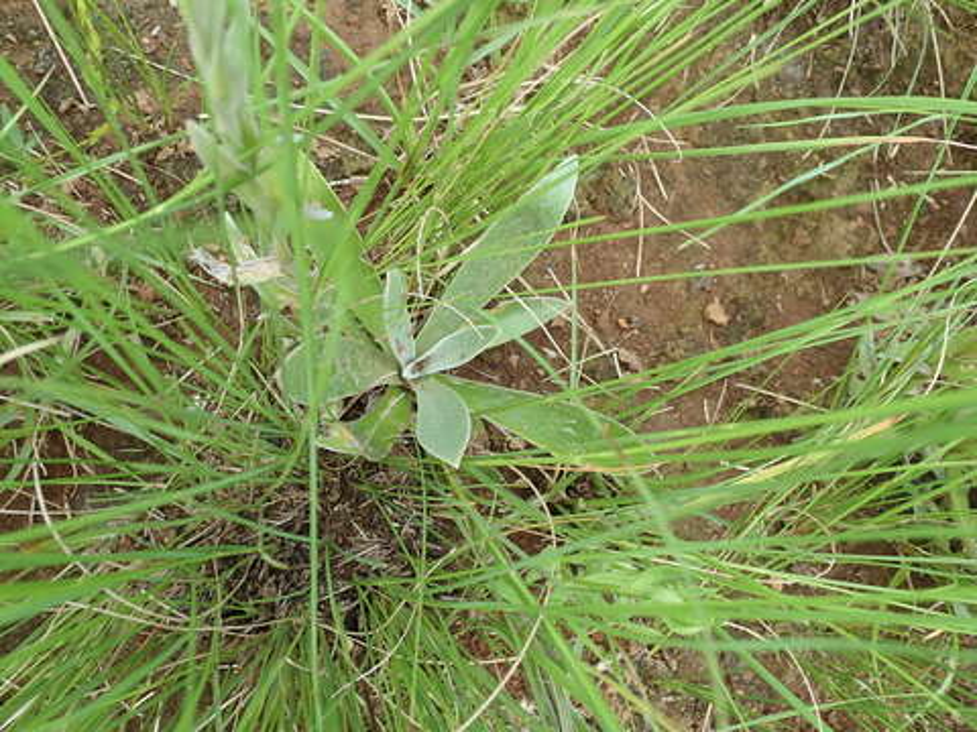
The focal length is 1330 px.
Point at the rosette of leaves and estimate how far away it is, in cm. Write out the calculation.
Location: (450, 346)
Opposite edges: (320, 444), (577, 175)
Span in pixels = √((577 - 320)² + (444 - 175)²) = 372 px
Actual span ≈ 14.5 cm
Distance from the camera = focal length · actual span / span in pixels = 1330 · 14.5 / 372 = 51.8 cm
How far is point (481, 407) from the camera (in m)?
0.536
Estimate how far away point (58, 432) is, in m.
0.541
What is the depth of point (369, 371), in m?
0.519
